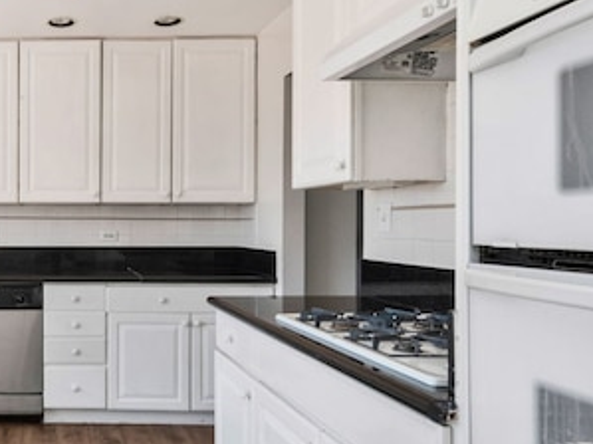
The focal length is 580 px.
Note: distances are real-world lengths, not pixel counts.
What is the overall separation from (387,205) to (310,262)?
152 centimetres

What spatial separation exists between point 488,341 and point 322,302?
4.65 ft

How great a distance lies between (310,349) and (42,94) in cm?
286

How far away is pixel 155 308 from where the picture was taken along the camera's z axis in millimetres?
3397

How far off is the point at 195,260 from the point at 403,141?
2.34 m

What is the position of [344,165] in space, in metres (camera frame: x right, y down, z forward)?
(0.13, -0.17, 1.91)

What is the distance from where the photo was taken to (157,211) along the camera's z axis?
3961 mm

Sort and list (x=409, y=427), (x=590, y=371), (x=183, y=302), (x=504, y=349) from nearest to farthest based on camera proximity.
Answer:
1. (x=590, y=371)
2. (x=504, y=349)
3. (x=409, y=427)
4. (x=183, y=302)

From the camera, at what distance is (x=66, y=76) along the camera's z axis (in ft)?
11.7

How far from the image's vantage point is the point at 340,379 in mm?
1380

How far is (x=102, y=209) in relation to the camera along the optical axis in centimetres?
386

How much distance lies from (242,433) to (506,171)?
4.76 ft

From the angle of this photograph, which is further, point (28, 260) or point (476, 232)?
point (28, 260)

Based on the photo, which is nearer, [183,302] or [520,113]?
[520,113]

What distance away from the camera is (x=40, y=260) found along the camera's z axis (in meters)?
3.74

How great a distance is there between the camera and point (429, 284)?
203 centimetres

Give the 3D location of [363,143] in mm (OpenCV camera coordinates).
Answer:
(191, -240, 1928)

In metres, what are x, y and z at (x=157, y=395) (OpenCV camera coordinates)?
(-0.83, 1.04, 3.37)

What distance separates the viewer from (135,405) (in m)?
3.34

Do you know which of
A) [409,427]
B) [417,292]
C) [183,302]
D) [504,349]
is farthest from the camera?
[183,302]

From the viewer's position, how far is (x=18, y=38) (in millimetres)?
3501

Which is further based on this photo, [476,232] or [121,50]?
[121,50]

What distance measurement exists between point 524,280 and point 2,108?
3485 mm
